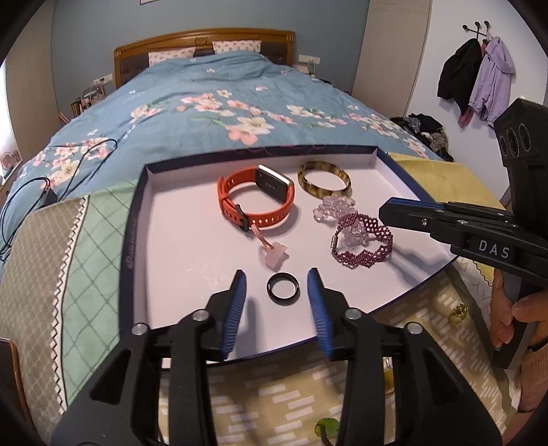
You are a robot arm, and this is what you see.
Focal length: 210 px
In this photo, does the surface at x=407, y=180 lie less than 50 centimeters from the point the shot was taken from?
yes
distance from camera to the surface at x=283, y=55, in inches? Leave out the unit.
63.9
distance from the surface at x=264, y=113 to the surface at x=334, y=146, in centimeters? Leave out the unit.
41.0
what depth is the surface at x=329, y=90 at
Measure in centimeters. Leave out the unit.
100.5
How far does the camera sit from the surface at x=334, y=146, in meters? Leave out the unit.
0.245
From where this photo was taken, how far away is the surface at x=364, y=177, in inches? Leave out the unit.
10.1
